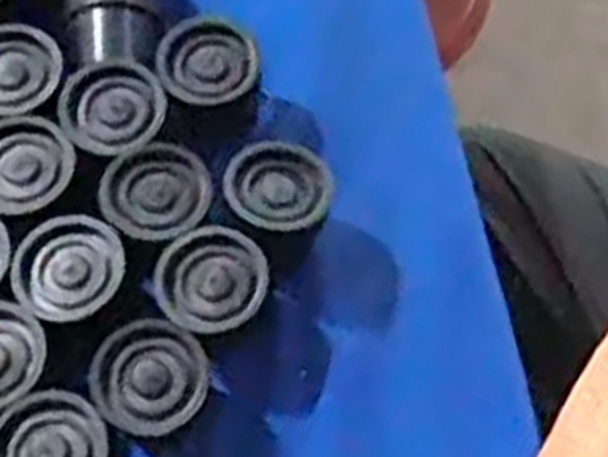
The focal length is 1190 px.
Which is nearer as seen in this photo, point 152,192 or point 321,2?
point 152,192

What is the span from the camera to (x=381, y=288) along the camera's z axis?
0.412 meters

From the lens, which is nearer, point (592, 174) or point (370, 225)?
point (370, 225)

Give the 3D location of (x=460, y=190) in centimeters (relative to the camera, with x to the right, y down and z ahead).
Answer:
(5.7, -1.4, 42.9)

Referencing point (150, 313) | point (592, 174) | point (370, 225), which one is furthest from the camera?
point (592, 174)

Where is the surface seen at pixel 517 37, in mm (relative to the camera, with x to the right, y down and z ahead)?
(220, -198, 1209)

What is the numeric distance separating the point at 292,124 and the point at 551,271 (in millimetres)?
140

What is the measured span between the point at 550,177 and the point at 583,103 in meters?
0.704

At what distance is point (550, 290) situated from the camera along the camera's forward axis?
497mm

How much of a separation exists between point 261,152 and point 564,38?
87.0cm

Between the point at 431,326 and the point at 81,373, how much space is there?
117 millimetres

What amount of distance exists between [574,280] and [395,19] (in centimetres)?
13.7

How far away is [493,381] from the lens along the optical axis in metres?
0.401

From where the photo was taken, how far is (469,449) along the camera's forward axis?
0.394 metres

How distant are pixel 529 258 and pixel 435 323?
0.371 feet

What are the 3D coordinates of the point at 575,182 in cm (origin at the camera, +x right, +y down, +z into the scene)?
(12.3, -2.1, 53.0)

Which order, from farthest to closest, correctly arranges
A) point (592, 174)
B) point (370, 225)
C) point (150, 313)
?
point (592, 174) > point (370, 225) > point (150, 313)

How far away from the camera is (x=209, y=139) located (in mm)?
433

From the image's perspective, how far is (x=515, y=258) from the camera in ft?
1.657

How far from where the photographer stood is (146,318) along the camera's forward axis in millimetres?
377

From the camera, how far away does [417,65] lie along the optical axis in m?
0.450

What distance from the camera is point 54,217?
1.292ft

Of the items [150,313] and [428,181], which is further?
[428,181]
